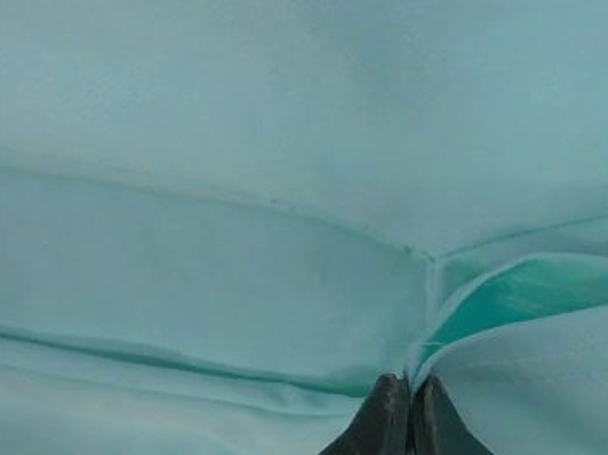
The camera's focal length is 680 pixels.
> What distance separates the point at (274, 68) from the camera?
It's roughly 17.9 cm from the lens.
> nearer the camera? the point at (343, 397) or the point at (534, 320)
It's the point at (534, 320).
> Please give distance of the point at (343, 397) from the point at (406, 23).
10.7 cm or so.
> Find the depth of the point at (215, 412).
Somewhere near 21.4 cm.
